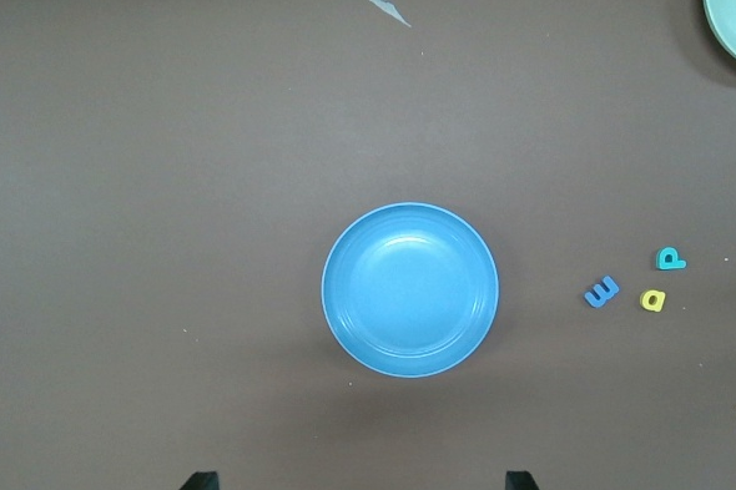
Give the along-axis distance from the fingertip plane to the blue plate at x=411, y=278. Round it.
40 cm

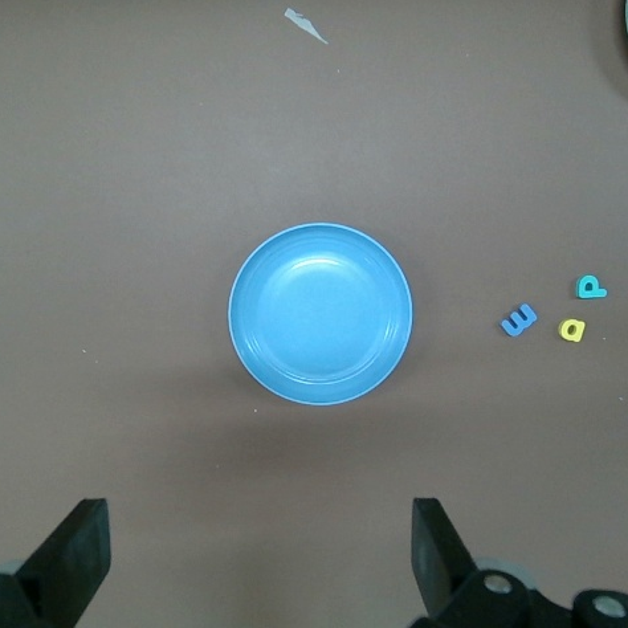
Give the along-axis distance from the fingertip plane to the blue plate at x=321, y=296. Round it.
41 cm

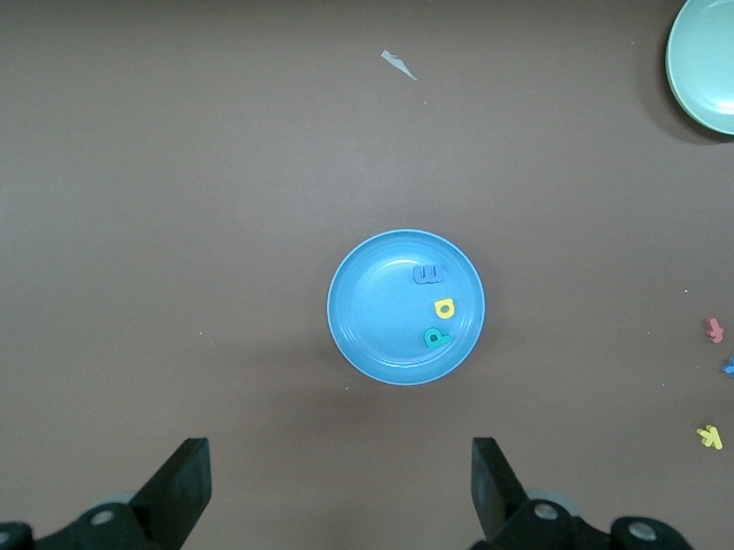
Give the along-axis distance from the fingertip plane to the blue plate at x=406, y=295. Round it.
41 cm

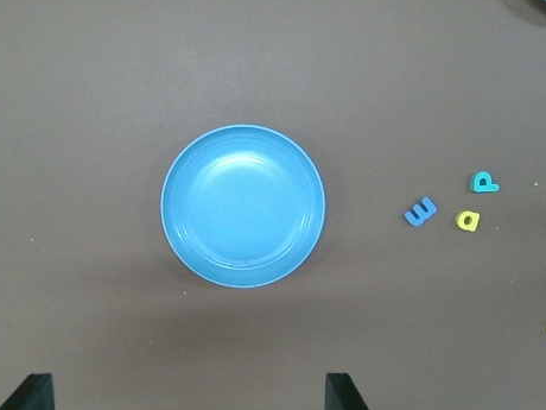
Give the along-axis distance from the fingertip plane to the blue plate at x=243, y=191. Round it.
41 cm

